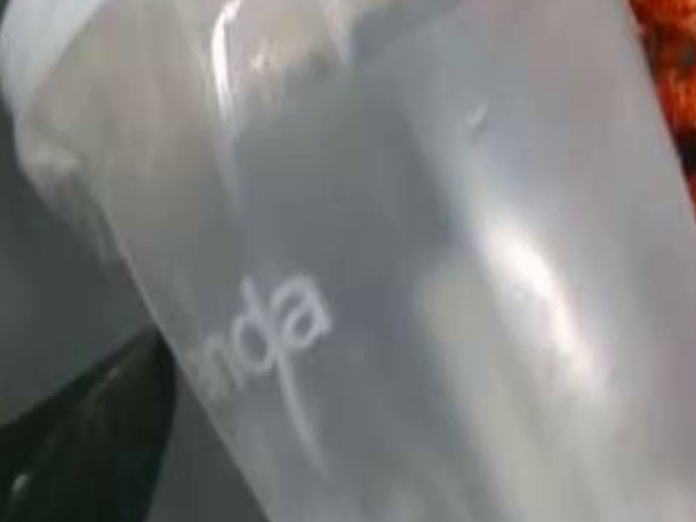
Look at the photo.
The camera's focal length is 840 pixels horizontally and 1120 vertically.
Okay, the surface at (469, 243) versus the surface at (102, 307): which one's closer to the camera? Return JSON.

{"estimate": "surface at (469, 243)"}

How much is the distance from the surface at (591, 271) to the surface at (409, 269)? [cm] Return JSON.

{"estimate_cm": 2.3}

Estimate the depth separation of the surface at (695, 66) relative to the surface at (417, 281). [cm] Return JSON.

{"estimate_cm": 7.9}

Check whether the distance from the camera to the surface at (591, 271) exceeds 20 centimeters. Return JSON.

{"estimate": false}

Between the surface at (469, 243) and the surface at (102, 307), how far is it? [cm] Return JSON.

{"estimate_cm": 8.0}

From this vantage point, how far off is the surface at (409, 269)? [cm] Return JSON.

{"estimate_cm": 9.2}

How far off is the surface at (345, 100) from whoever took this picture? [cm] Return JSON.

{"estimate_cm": 8.9}

